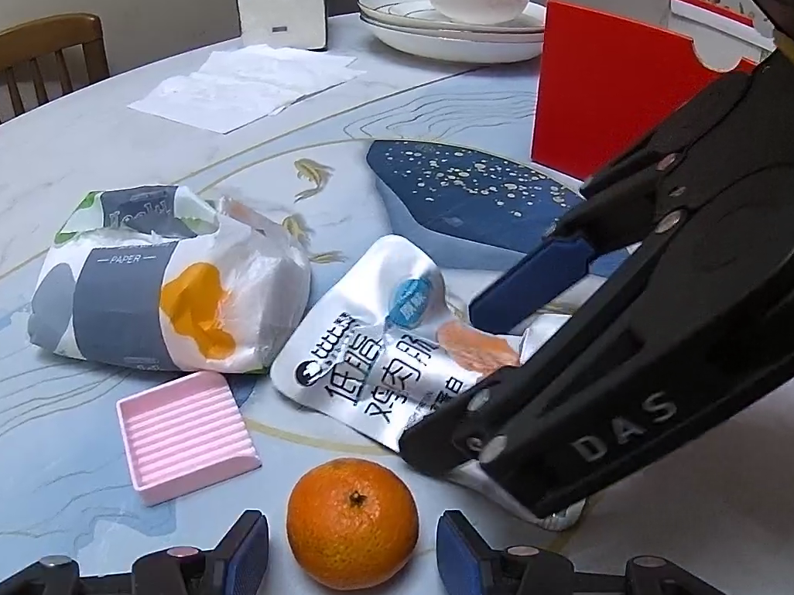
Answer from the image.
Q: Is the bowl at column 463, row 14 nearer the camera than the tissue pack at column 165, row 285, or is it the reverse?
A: tissue pack
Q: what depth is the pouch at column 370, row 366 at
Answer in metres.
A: 0.195
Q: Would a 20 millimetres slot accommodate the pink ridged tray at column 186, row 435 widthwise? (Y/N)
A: N
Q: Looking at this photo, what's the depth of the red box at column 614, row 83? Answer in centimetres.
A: 26.8
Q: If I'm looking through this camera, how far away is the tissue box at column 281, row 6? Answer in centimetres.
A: 48.2
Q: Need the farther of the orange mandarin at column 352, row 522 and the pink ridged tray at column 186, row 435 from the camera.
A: pink ridged tray
